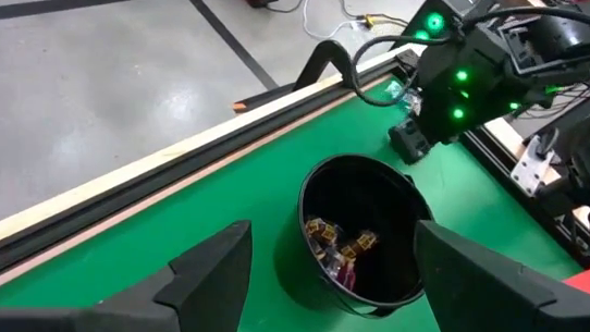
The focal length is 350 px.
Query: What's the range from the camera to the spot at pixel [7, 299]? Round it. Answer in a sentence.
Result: Seen from the camera, the spot at pixel [7, 299] lies at a depth of 11 inches.
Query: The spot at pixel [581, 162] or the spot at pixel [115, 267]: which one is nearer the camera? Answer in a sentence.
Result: Of the spot at pixel [581, 162] and the spot at pixel [115, 267], the camera is closer to the spot at pixel [115, 267].
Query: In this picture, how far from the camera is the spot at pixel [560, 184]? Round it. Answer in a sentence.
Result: The camera sees the spot at pixel [560, 184] at a depth of 22 inches.
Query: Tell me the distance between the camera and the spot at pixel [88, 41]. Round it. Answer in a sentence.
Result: The depth at the spot at pixel [88, 41] is 59 inches.
